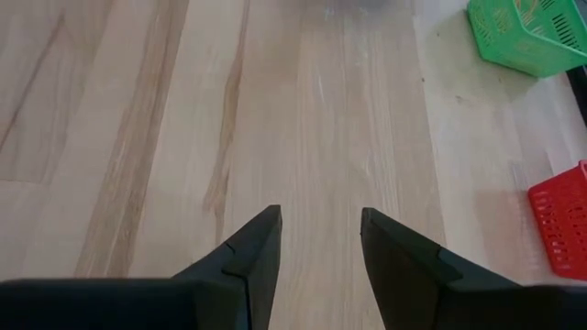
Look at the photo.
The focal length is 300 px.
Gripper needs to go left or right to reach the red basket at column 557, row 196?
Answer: right
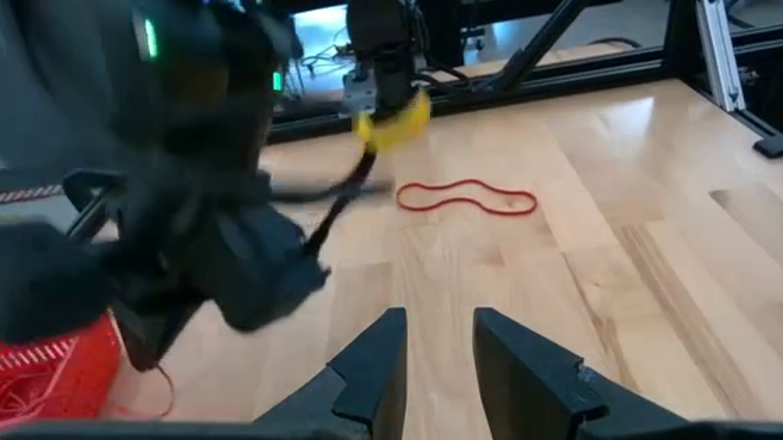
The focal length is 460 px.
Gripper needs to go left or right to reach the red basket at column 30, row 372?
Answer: left
